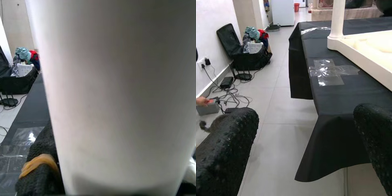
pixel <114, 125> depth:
0.04 metres
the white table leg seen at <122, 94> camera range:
0.04 metres
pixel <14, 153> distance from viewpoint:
0.26 metres
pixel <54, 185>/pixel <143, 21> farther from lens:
pixel <54, 185>
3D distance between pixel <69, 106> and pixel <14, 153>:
0.26 metres
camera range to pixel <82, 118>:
0.04 metres
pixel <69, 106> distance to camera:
0.04 metres
